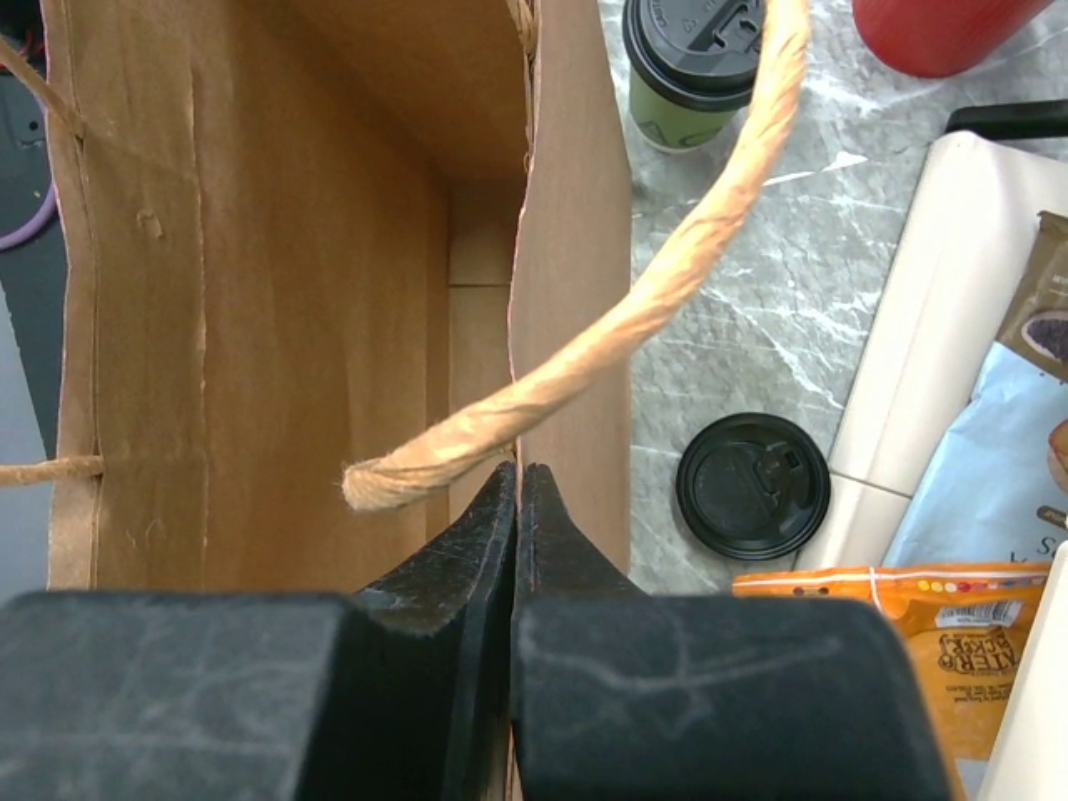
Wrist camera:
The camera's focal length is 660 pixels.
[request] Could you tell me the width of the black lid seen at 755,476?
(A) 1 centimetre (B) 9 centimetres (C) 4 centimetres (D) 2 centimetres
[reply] B
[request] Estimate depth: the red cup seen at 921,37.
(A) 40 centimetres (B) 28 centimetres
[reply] A
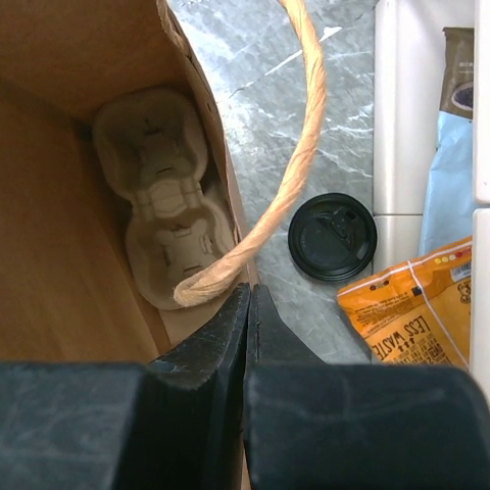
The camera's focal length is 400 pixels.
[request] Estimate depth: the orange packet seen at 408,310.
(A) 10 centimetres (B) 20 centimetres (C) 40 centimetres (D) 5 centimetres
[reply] C
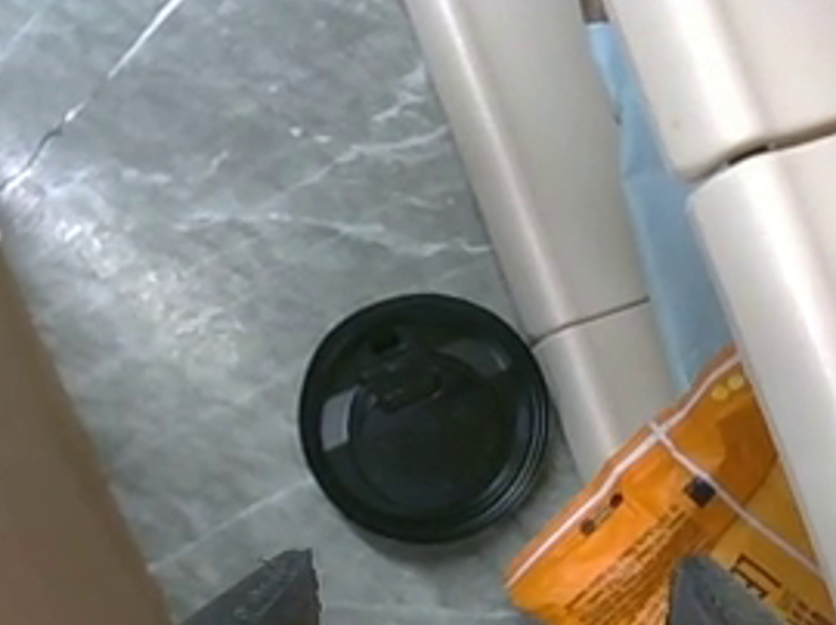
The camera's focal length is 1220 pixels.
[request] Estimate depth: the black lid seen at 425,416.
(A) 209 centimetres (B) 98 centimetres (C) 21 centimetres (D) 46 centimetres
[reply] D
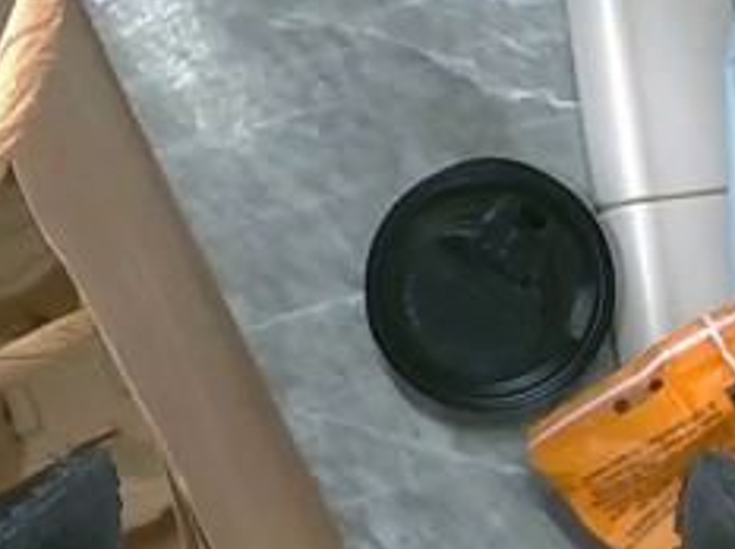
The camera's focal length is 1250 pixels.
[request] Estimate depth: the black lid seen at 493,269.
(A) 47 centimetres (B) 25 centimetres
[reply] A
